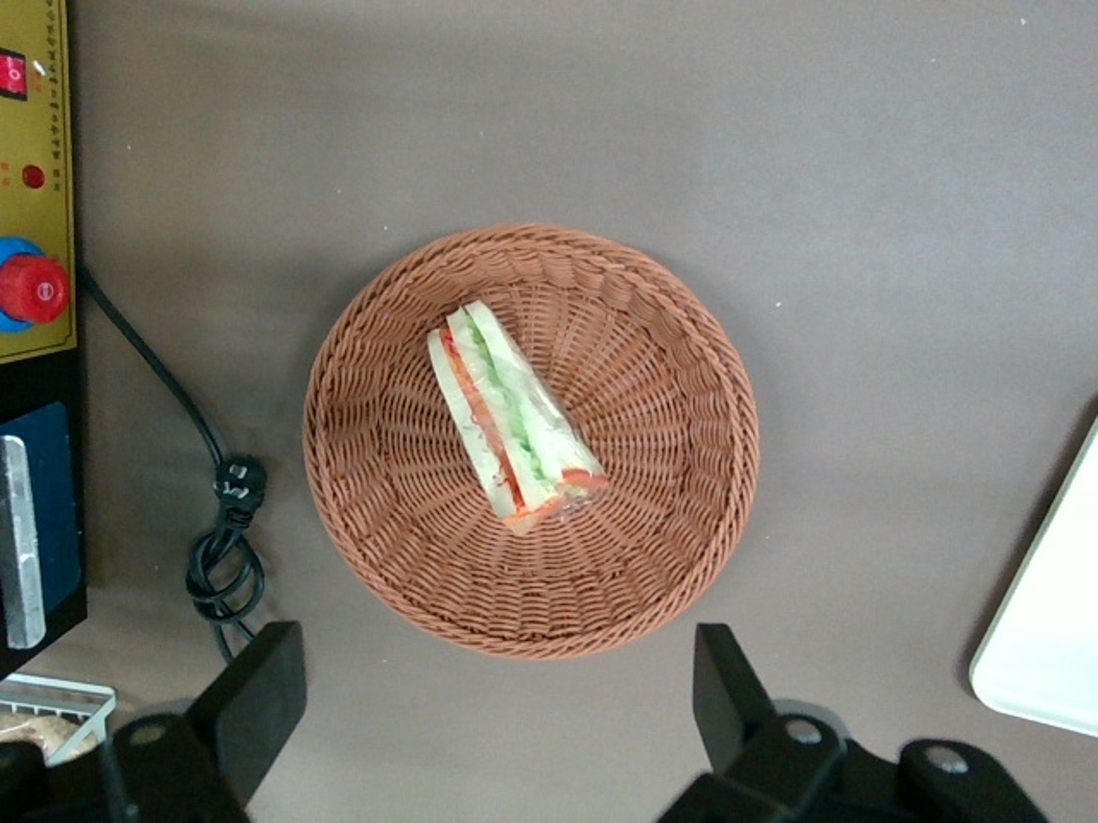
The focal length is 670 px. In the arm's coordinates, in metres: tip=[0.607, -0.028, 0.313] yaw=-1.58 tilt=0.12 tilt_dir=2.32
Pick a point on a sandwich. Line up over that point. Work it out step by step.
Sandwich: at (510, 417)
Where the gripper would land: (572, 388)
Offset right in the picture: about -0.030 m
Offset up in the picture: about 0.001 m
Picture right, in the arm's axes = (cos(yaw), sin(yaw)) = (cos(-1.58), sin(-1.58)) = (-0.009, -1.000)
Picture up, in the arm's axes = (-sin(yaw), cos(yaw)) = (1.000, -0.009)
Move = offset right * picture right + offset up * picture up = -0.030 * (-0.009, -1.000) + 0.001 * (1.000, -0.009) = (0.001, 0.030) m
Goal = tip + move = (0.607, -0.028) + (0.001, 0.030) = (0.608, 0.002) m
Length of the move = sqrt(0.001^2 + 0.030^2) = 0.030 m
Already lined up (within 0.02 m)? 0.030 >= 0.02, so no
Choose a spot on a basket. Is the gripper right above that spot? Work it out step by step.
Basket: at (669, 549)
Where the gripper would land: (572, 388)
Offset right in the picture: about 0.068 m
Offset up in the picture: about -0.111 m
Picture right, in the arm's axes = (cos(yaw), sin(yaw)) = (cos(-1.58), sin(-1.58)) = (-0.009, -1.000)
Picture up, in the arm's axes = (-sin(yaw), cos(yaw)) = (1.000, -0.009)
Move = offset right * picture right + offset up * picture up = 0.068 * (-0.009, -1.000) + (-0.111) * (1.000, -0.009) = (-0.112, -0.067) m
Goal = tip + move = (0.607, -0.028) + (-0.112, -0.067) = (0.495, -0.095) m
Length of the move = sqrt((-0.112)^2 + (-0.067)^2) = 0.131 m
Lined up (within 0.02 m)? 0.131 >= 0.02, so no
